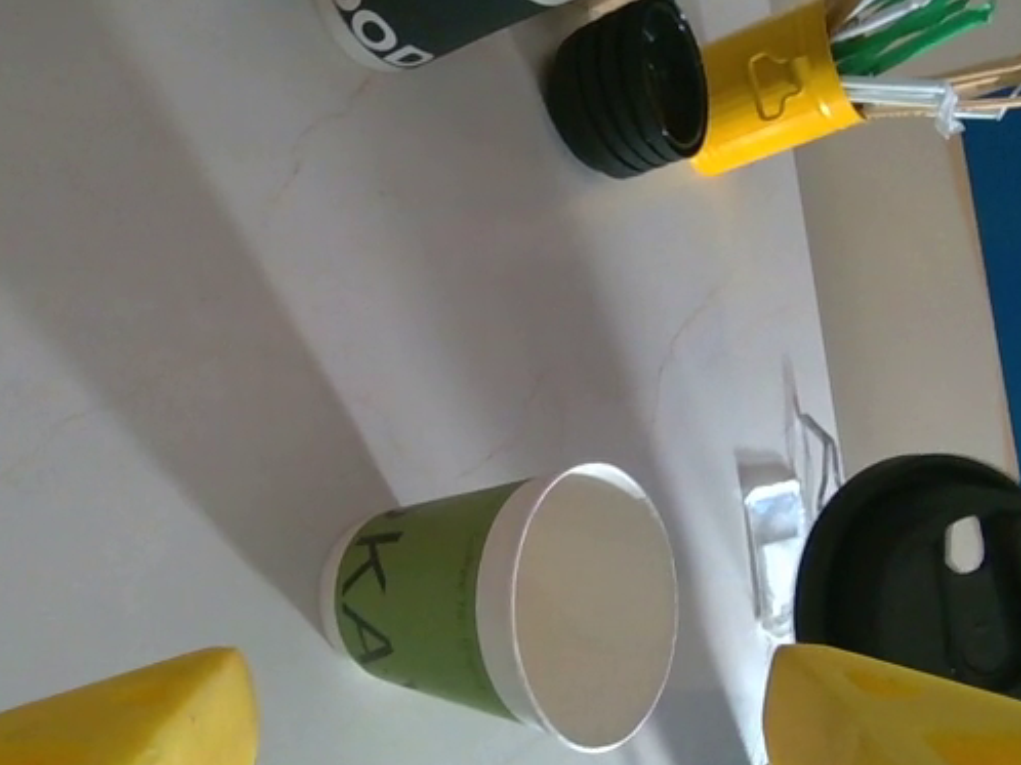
Of the black lid at 1011,626 and the cup at 564,620, which has the smaller depth? -> The black lid.
I'd like to know the width of the cup at 564,620. Don't use digits. -> Eight centimetres.
longest dimension the cup at 564,620
Don't use digits. -> Twelve centimetres.
How far apart are the black lid at 1011,626 and the cup at 564,620 in real space, point to point? Don't use digits. -> Fourteen centimetres.
